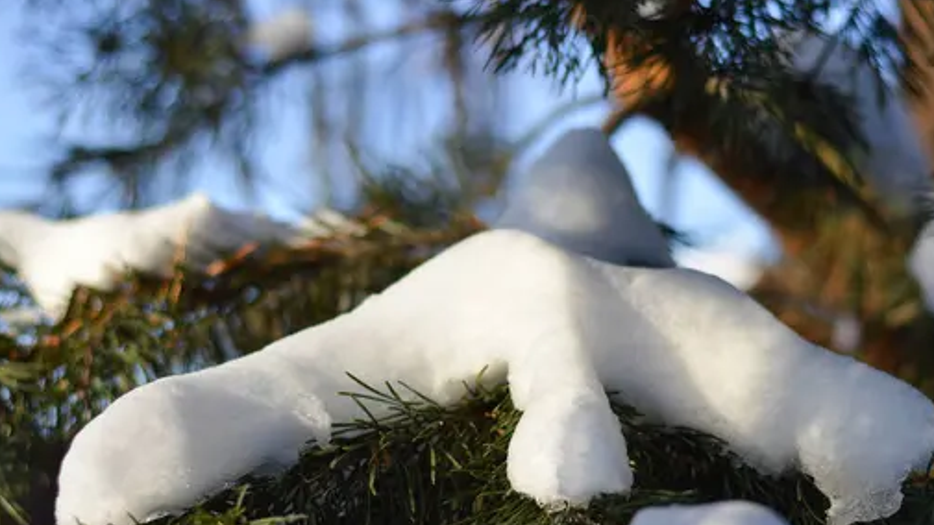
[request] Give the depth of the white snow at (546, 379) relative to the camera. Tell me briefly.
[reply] 28.2 in, roughly.
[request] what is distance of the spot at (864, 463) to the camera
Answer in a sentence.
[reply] It's roughly 28.0 in from the lens.
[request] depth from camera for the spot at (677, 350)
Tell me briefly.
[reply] About 30.1 in.
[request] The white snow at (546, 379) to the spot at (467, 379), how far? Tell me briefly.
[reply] About 2.8 in apart.
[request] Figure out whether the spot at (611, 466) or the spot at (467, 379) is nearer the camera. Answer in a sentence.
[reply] I'd say the spot at (611, 466).
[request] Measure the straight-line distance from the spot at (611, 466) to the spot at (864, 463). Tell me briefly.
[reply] Estimated: 4.8 in.
